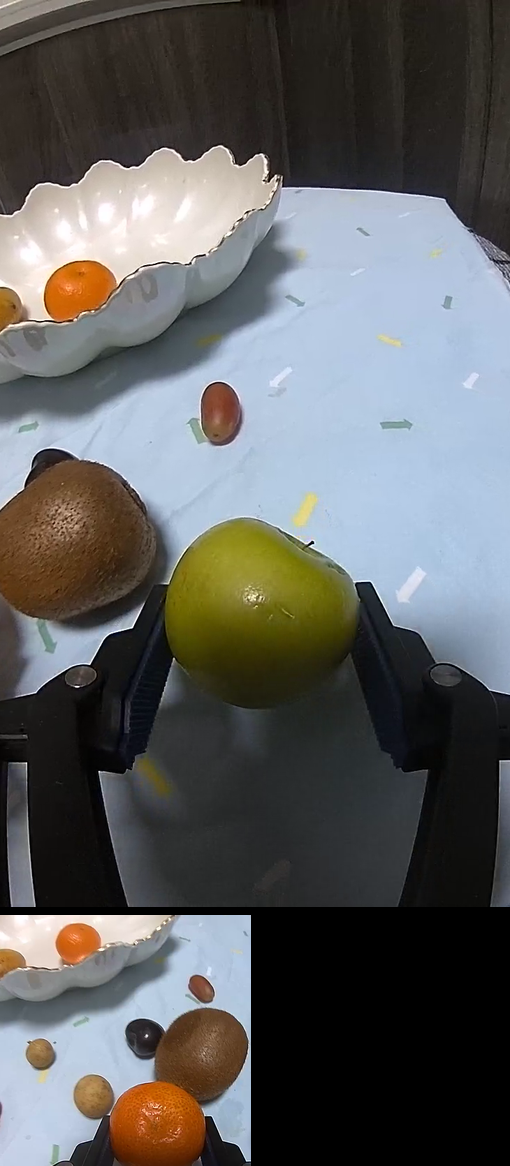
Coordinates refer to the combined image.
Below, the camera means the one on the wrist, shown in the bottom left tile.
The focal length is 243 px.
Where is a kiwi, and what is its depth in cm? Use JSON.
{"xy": [202, 1054], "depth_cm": 13.2}
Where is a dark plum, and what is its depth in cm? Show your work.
Pixel: (144, 1033)
Opposite edges: (135, 1055), (149, 1019)
Apparent span = √((149 - 135)² + (1055 - 1019)²) = 39 px
Real span ≈ 2.7 cm
Depth = focal length × real span / apparent span = 243 × 2.7 / 39 = 16.8 cm
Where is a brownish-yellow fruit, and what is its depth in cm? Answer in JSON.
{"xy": [3, 964], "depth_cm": 17.5}
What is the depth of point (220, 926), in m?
0.299
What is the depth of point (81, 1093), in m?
0.142
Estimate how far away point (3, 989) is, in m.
0.154
